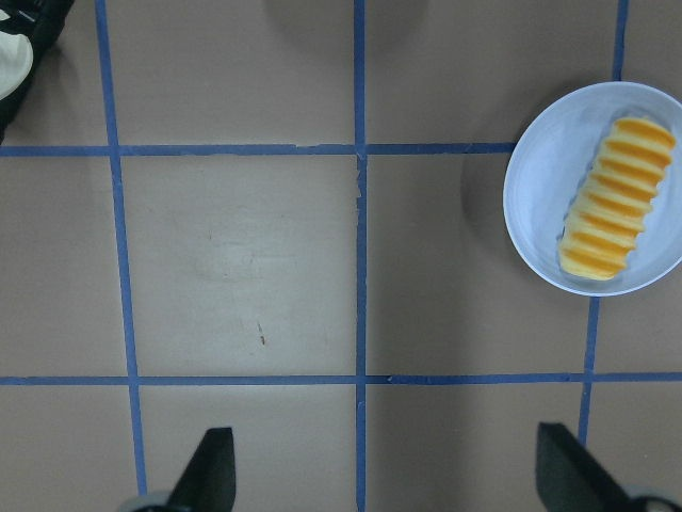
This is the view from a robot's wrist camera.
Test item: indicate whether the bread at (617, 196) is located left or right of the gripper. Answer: Right.
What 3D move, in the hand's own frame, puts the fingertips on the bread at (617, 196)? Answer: Right: 23.5cm, up: 8.2cm and forward: 29.3cm.
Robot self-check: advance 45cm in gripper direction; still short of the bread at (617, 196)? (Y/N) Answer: N.
